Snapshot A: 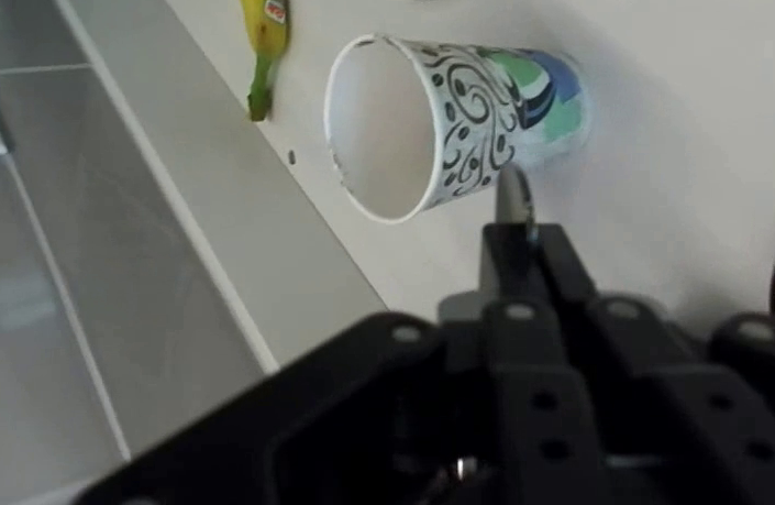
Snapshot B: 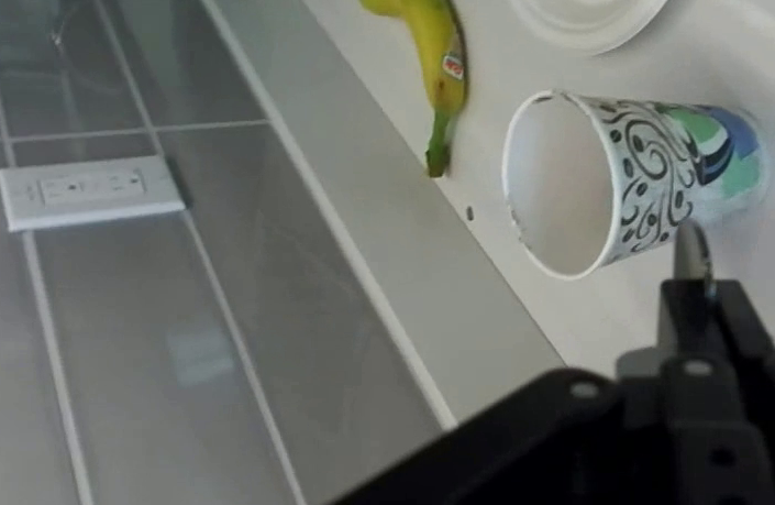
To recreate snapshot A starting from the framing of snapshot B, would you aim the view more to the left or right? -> Right.
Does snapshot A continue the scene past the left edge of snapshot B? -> No.
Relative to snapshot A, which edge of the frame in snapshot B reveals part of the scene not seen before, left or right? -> Left.
